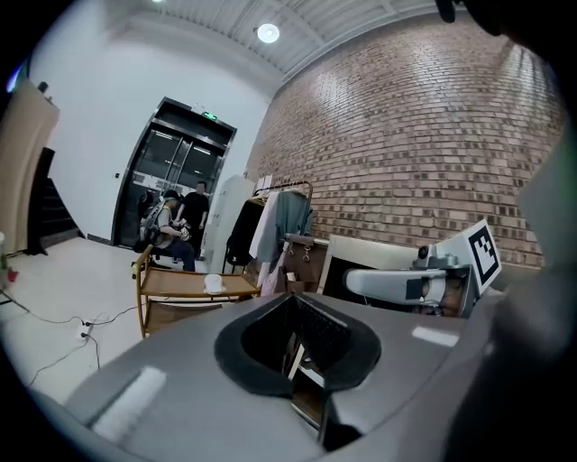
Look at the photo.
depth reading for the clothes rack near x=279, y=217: 975 mm.
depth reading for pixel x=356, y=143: 1041 mm.
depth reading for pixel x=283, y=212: 1010 mm.
